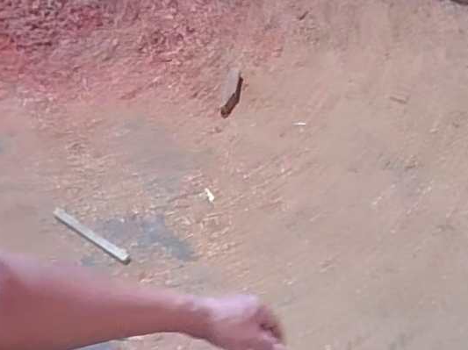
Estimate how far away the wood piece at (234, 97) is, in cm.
190.5
